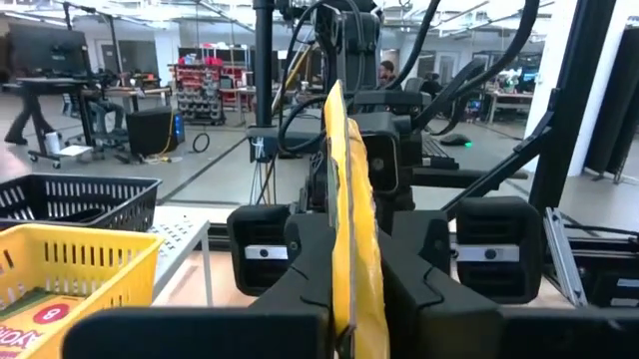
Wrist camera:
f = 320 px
Question: Is the surface at 166,200 further back in the scene than the surface at 166,225?
Answer: yep

Question: Work out how far the surface at 418,283 is from the camera's viewpoint.
Answer: 68 millimetres

Question: Quick one: depth of the surface at 312,223?
Answer: 191 millimetres

Question: Guess how far the surface at 579,85 is from the lens.
Answer: 462 millimetres

